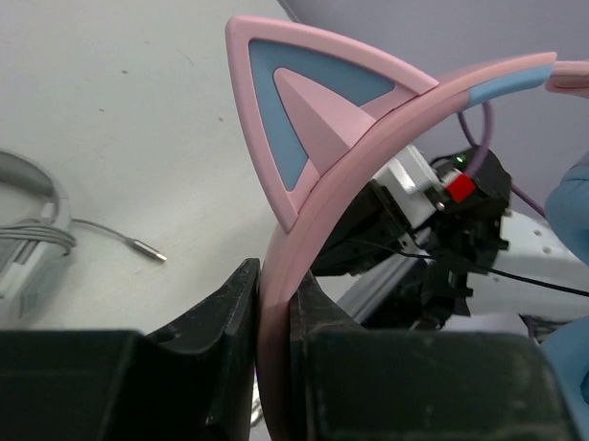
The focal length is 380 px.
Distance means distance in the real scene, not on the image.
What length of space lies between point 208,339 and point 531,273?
1.541ft

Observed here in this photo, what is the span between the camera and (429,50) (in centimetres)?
70.6

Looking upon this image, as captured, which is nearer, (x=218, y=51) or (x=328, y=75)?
(x=328, y=75)

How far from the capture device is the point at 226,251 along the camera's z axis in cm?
54.8

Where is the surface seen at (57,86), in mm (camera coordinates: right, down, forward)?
(-326, -184, 511)

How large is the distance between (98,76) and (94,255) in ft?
0.886

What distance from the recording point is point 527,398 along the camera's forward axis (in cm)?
3.0

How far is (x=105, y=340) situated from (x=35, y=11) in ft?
2.247

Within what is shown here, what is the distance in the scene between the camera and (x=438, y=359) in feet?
0.107

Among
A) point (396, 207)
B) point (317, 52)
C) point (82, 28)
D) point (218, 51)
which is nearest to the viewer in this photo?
point (317, 52)

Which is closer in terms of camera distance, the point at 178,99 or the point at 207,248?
the point at 207,248

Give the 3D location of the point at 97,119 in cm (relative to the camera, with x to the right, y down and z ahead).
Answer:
(-27.6, -14.2, 52.2)

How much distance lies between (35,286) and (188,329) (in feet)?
1.188

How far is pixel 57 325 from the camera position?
0.420m

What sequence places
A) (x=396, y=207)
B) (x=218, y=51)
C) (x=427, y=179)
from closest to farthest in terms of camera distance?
(x=427, y=179)
(x=396, y=207)
(x=218, y=51)

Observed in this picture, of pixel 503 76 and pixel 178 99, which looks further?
pixel 178 99

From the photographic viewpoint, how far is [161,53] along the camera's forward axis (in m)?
0.609

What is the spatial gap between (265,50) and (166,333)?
66 mm

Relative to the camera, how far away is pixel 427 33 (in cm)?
69.3

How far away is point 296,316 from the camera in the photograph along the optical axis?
0.290 feet

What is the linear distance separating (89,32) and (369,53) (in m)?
0.627

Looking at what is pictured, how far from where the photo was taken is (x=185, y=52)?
2.077 feet

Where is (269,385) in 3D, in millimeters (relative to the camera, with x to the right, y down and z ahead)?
(-7, 48, 108)
